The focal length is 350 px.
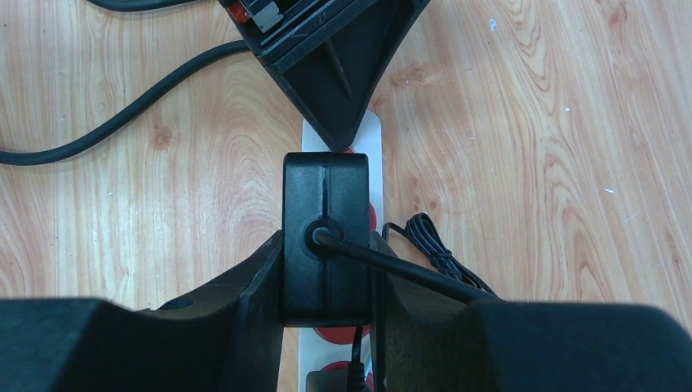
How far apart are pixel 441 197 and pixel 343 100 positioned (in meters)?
0.103

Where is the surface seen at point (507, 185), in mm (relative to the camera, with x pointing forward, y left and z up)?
(237, -111, 6)

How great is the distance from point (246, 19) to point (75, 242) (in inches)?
6.58

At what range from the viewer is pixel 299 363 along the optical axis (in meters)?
0.175

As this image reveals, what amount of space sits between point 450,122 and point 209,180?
0.538 ft

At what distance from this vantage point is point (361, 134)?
0.202 m

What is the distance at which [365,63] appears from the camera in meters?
0.156

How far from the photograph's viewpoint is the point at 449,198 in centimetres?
23.1

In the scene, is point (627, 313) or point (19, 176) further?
point (19, 176)

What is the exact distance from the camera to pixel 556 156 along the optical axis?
0.245 metres

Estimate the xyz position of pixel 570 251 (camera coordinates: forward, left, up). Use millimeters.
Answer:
(233, -152, -38)

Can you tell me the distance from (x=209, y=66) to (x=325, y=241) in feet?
0.572

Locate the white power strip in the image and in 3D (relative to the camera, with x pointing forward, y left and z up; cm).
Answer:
[370, 131], at (20.4, -1.6, 3.6)

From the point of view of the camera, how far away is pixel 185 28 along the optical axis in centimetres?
23.5

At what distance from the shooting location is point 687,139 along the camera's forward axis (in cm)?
25.9

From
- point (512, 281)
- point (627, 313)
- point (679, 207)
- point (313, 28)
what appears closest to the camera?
point (627, 313)

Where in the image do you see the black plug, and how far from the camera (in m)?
(333,197), 0.125 m

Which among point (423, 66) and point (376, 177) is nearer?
point (376, 177)

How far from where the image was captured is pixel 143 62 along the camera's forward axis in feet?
0.745
